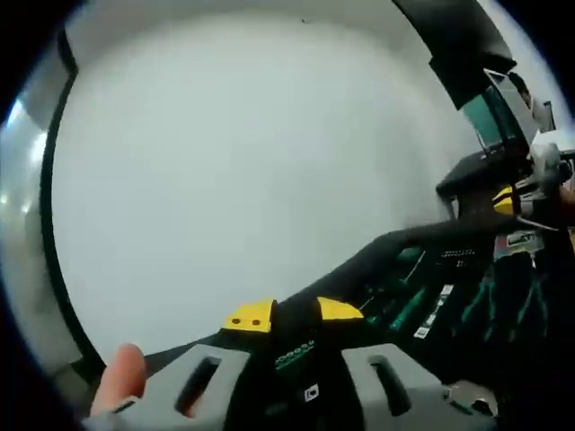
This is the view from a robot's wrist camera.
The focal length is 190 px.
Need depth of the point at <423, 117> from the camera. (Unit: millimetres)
around 1045 millimetres

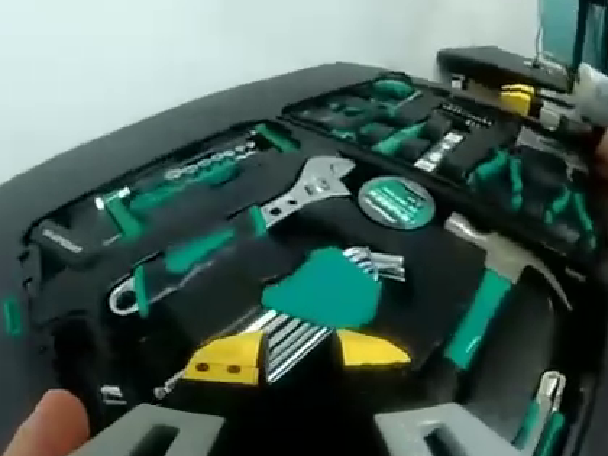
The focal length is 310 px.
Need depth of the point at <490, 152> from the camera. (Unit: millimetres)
around 274 millimetres

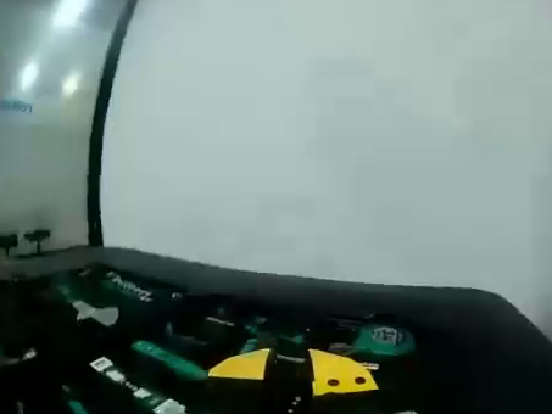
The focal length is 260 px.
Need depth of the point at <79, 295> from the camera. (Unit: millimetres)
around 263 millimetres

